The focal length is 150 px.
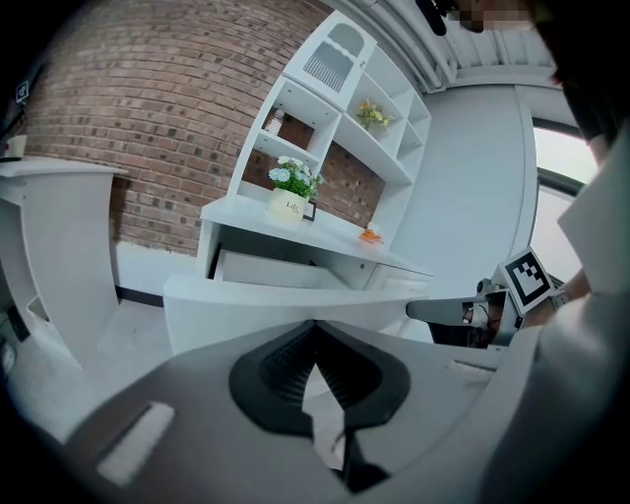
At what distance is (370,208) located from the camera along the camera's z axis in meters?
1.216

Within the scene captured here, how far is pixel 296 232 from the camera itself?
9.48 inches

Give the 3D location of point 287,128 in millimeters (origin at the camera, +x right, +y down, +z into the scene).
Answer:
(-149, -664, 680)

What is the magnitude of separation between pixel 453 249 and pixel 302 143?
1.210 metres

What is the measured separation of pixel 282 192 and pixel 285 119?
1.930ft

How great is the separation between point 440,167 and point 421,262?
2.695 ft

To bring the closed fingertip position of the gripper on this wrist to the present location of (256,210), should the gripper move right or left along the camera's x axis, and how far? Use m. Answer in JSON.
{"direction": "left", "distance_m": 0.148}

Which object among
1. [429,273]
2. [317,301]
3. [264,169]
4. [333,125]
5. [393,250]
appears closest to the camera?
[317,301]

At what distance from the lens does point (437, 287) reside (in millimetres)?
866

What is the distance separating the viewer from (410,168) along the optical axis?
2.924ft

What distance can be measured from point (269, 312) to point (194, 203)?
2.752ft

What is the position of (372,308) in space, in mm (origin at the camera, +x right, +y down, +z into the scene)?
(58, 60, 138)

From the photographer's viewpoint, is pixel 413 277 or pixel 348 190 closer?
pixel 413 277

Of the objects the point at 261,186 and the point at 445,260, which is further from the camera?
the point at 445,260

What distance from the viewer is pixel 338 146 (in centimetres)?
86.6

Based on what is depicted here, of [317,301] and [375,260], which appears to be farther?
[375,260]

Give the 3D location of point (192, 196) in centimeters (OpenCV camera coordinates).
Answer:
(-62.3, -26.7, 60.7)

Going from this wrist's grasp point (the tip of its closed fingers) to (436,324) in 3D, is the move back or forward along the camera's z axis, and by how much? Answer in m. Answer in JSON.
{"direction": "forward", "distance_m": 0.038}

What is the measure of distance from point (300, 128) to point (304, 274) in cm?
80.6

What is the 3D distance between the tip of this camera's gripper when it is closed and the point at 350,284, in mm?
348

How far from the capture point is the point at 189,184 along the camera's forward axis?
57.9cm

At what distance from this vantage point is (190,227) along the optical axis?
2.143ft

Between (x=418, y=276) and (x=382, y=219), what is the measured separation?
2.021ft

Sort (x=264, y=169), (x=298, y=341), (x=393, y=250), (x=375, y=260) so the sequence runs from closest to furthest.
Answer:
(x=298, y=341), (x=375, y=260), (x=264, y=169), (x=393, y=250)

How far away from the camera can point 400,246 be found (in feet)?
3.791

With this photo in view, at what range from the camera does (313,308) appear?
10.8 centimetres

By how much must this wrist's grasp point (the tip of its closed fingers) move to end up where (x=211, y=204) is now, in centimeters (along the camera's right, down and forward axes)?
(-16.7, -12.2, 8.6)
